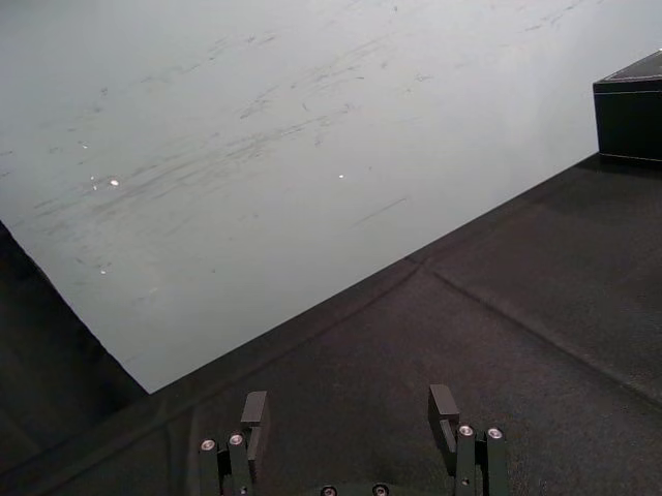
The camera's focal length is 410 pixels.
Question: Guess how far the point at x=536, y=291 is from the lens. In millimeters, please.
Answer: 398 mm

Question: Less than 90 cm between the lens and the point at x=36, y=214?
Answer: Yep

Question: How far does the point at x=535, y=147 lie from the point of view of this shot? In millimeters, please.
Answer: 755 mm

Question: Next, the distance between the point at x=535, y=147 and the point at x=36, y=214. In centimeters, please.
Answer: 83.2 cm

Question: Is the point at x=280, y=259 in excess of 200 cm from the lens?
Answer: Nope

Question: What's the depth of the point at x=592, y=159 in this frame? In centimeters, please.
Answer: 60.5 cm

